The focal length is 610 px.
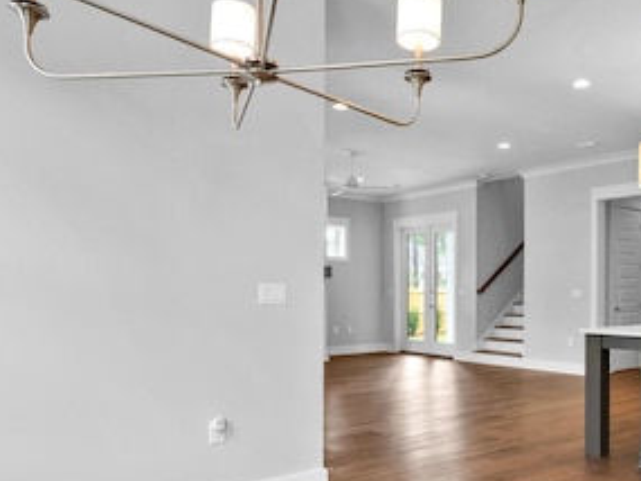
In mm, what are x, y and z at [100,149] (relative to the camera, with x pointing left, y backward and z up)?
(880, -2919, 368)

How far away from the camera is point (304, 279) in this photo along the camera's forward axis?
3.33 metres

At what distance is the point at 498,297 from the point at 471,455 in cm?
623

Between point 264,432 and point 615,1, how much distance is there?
319cm

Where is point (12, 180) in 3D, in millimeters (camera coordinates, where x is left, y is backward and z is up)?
(1144, -2751, 212)

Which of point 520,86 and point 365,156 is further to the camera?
point 365,156

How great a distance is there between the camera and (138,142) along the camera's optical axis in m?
3.00

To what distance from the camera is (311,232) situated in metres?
3.37

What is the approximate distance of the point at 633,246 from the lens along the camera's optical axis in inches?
310

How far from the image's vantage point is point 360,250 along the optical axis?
11.2 metres

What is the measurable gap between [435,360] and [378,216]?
309 cm

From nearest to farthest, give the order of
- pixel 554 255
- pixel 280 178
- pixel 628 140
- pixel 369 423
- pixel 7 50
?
pixel 7 50, pixel 280 178, pixel 369 423, pixel 628 140, pixel 554 255

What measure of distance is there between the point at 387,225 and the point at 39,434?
902 cm

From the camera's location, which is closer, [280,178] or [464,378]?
[280,178]

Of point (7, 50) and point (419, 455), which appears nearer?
point (7, 50)

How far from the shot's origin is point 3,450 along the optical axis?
2659 millimetres

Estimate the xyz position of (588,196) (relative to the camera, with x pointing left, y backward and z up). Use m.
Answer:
(-3.60, -7.58, 0.59)

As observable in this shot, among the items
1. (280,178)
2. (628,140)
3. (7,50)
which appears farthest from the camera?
(628,140)

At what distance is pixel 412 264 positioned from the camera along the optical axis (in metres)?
11.0

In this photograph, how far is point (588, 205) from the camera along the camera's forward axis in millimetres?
7572

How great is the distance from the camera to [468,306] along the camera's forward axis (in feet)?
31.2

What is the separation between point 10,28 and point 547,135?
5421 millimetres

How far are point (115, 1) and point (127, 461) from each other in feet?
6.64
